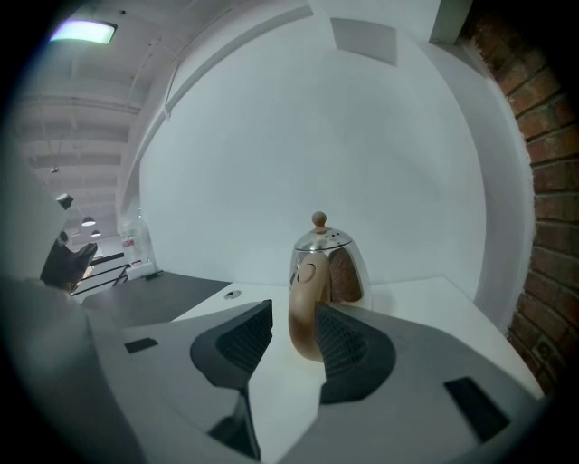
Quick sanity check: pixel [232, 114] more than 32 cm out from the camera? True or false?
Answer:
True
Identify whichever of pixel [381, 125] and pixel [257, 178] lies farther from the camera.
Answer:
pixel [257, 178]
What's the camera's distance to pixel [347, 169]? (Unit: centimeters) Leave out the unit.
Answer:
34.0
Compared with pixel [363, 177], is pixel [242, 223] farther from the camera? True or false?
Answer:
True
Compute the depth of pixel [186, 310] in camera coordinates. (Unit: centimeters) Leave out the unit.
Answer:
37.8
